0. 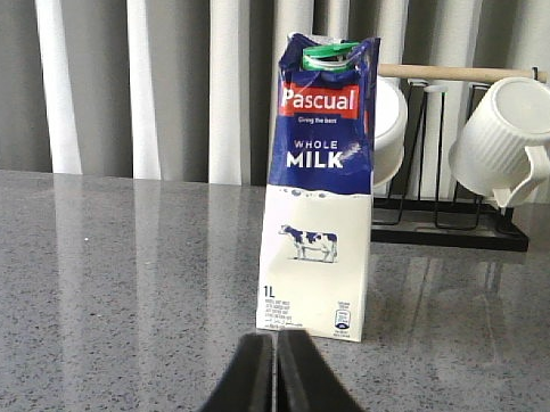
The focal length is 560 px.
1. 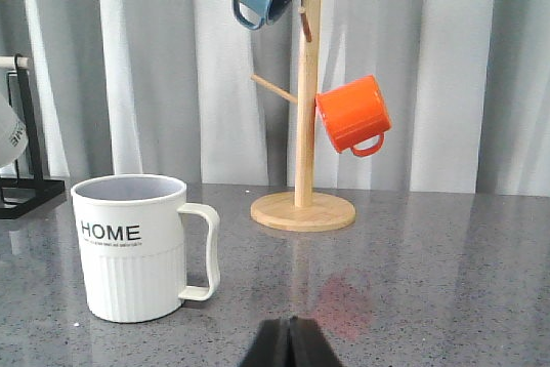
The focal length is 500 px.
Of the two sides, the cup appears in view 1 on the left.
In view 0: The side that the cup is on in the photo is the right.
